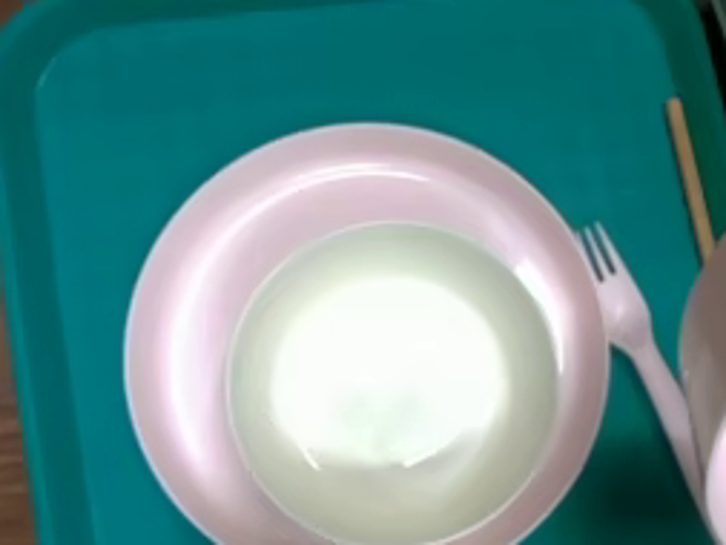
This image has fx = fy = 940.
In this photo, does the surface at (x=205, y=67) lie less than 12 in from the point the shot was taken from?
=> no
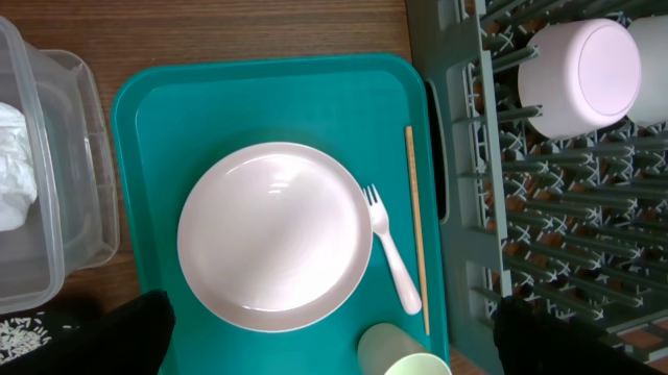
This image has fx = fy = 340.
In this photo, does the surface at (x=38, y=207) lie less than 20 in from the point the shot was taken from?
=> yes
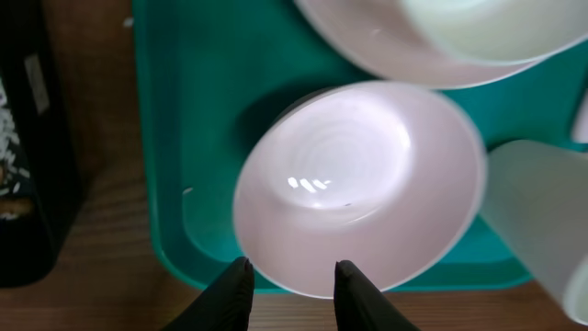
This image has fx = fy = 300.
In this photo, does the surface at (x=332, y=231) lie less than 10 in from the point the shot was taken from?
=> yes
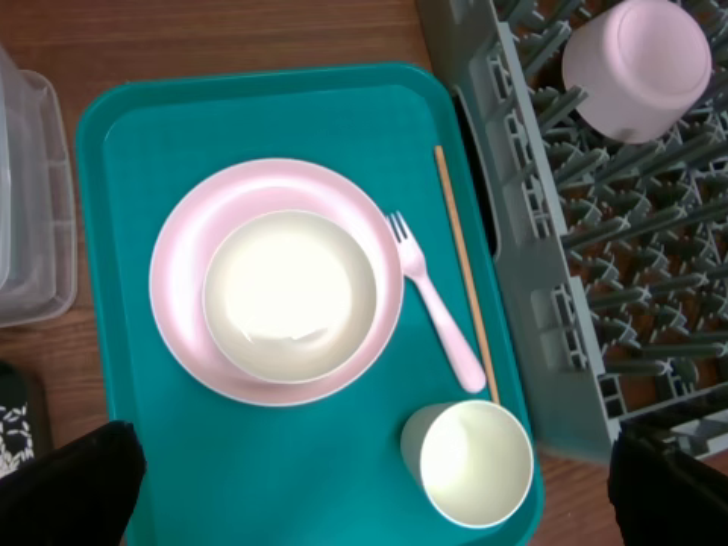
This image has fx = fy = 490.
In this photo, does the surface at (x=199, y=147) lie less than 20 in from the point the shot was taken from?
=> yes
